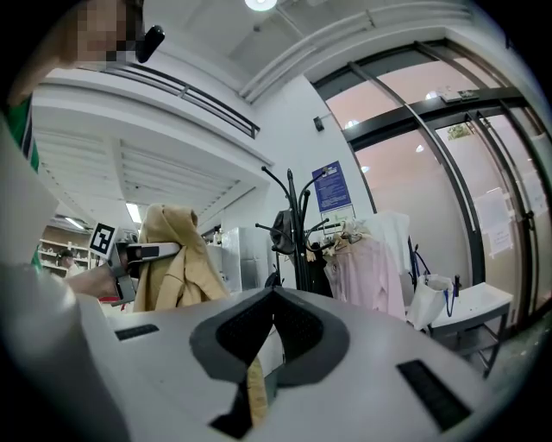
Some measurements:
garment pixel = column 172, row 259
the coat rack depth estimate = 51 centimeters.
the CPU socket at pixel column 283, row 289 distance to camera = CPU socket not visible.
